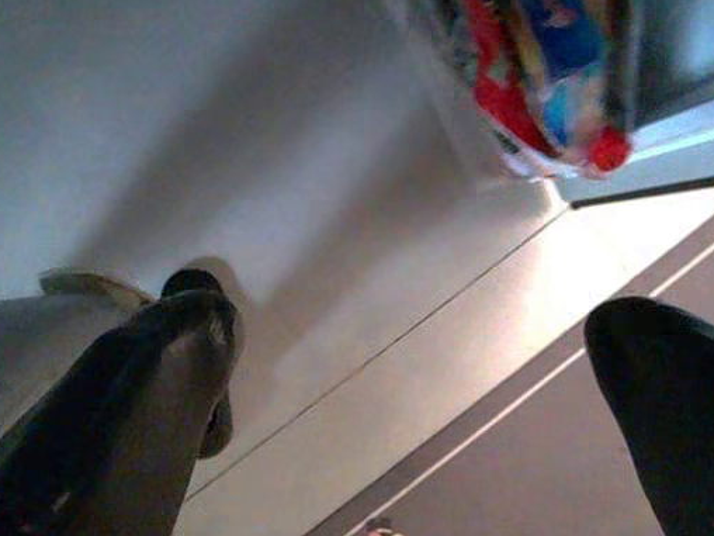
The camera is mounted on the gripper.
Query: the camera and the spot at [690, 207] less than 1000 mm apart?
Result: Yes.
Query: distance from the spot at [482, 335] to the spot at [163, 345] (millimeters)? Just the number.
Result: 596
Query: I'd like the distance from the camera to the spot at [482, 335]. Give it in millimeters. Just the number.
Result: 646
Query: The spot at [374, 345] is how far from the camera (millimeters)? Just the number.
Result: 642
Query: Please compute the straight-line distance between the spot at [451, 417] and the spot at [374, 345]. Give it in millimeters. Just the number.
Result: 120
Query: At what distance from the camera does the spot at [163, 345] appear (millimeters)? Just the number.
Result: 78
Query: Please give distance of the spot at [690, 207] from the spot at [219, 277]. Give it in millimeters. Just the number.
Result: 543
